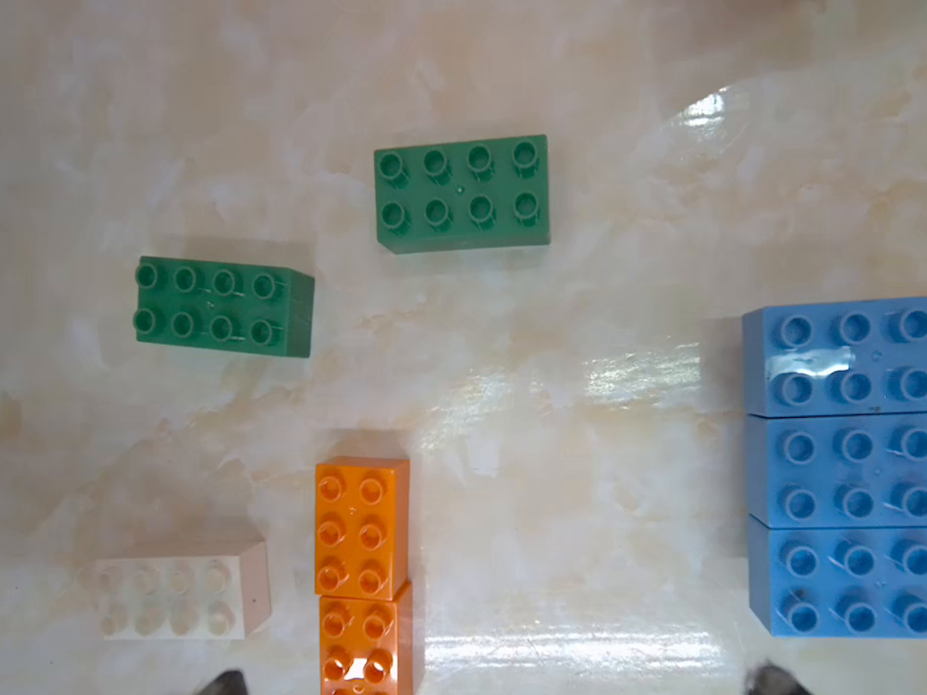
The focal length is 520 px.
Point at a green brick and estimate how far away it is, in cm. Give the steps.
Location: (462, 194)
Endpoints: (376, 200), (547, 189)
Apparent span = √((547 − 376)² + (200 − 189)²) = 171 px
Actual span ≈ 6.3 cm
Depth = focal length × actual span / apparent span = 520 × 6.3 / 171 = 19.2 cm
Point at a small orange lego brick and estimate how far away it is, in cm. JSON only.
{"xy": [365, 626], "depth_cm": 19.4}
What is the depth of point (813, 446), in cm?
15.5
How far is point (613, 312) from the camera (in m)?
0.202
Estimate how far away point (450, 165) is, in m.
0.189
